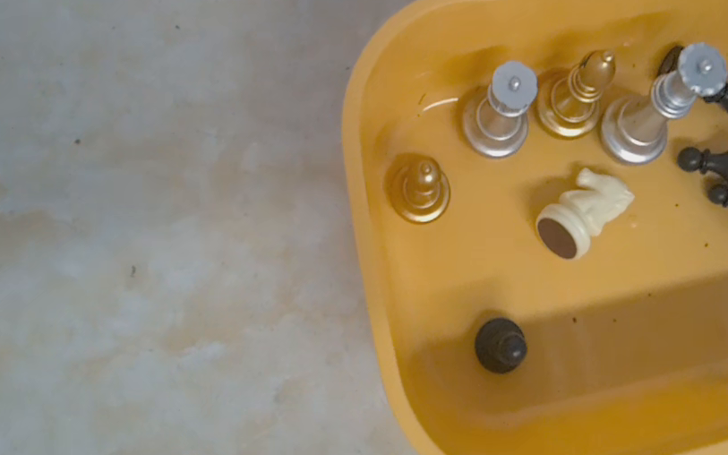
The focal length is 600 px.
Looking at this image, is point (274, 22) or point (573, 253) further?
point (274, 22)

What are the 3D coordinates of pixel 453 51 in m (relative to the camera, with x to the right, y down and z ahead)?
(0.037, -0.065, 0.232)

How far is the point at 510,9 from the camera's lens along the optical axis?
0.695 feet

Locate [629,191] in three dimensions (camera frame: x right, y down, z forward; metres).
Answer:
(0.116, -0.015, 0.248)

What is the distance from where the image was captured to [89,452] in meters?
0.246

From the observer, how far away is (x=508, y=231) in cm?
25.4

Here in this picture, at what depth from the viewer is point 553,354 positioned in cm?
24.7

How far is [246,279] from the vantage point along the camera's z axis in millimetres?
254

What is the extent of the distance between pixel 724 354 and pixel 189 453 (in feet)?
0.734

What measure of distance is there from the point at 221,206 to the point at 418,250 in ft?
0.272

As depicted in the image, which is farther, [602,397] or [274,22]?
[274,22]

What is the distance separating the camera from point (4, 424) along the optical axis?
0.247m

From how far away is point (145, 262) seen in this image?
10.03 inches

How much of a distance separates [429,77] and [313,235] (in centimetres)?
7.8

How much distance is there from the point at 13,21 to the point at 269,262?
142mm

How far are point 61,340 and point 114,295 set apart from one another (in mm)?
24

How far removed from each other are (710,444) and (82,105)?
0.264 m

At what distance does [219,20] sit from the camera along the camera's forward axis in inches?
10.56

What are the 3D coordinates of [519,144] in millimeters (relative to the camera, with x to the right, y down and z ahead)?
(69, -34, 254)

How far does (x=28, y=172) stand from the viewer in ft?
0.850
